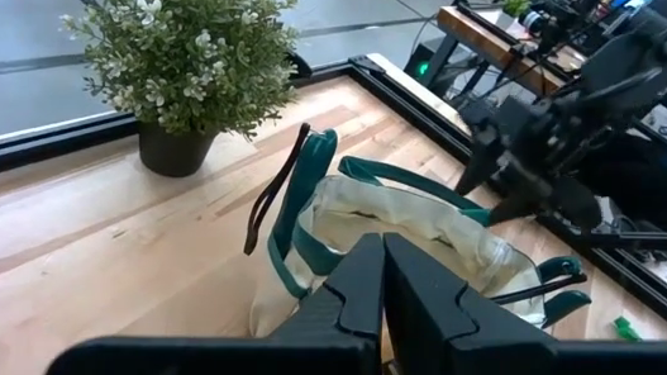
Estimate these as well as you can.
Q: Tell me if point (308, 194) is farther away than point (647, 51). True or false?
A: False
Q: Judging from the image, how far is point (208, 227) from point (201, 222)?
A: 9 mm
Q: Give the 3D distance separating point (579, 141) and point (308, 194).
A: 276 mm
Q: Which lies at the greater depth: point (201, 222) or point (153, 22)?
A: Point (201, 222)
